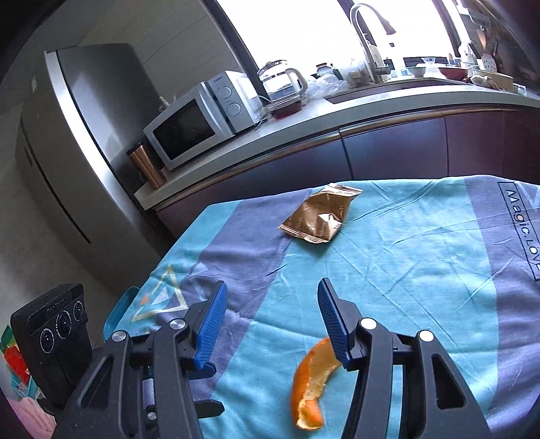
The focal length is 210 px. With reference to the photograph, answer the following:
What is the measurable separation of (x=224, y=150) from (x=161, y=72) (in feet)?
2.76

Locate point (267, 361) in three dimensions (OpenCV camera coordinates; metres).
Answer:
(-0.002, 0.134, 0.164)

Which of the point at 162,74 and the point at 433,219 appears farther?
the point at 162,74

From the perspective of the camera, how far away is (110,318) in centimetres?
43.4

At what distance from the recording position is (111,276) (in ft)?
3.25

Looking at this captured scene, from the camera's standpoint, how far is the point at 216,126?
67.6cm

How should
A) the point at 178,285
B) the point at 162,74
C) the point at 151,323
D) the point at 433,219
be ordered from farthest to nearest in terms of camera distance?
the point at 162,74 > the point at 178,285 > the point at 151,323 > the point at 433,219

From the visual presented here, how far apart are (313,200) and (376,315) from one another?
7.36 inches

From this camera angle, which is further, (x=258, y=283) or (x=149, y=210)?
(x=149, y=210)

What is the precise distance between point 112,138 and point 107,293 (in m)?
1.20

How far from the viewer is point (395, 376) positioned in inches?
4.06

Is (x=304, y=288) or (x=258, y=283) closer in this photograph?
(x=304, y=288)

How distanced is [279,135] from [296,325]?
18.51 inches

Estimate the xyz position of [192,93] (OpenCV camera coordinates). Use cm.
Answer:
(-27.7, -45.9, 61.0)

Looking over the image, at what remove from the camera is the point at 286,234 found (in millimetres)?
299

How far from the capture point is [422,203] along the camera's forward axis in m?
0.22

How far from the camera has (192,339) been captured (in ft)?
0.23

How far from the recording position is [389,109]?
1.374 feet

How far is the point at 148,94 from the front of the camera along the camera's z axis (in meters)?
0.88

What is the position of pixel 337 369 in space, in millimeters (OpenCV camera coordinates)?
(56, 124, 131)

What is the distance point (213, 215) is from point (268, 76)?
72.6cm

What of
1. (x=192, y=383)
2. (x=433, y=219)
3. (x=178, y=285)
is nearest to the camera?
(x=192, y=383)

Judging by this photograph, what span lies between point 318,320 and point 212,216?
352 mm
